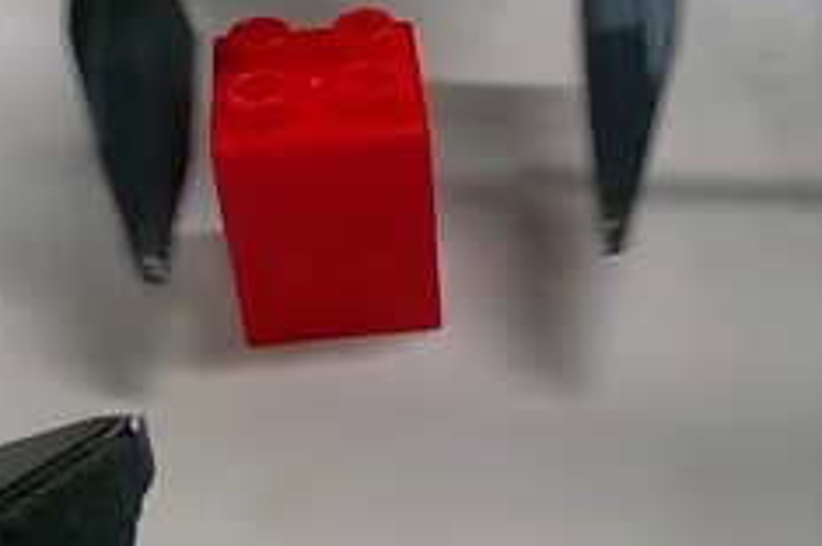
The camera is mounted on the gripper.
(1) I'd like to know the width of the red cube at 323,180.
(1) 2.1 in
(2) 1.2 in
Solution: 2
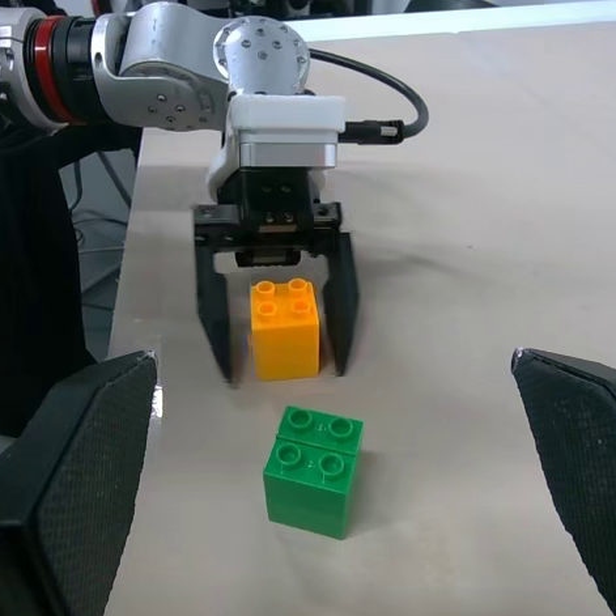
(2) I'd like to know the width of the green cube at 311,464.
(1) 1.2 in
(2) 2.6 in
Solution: 1
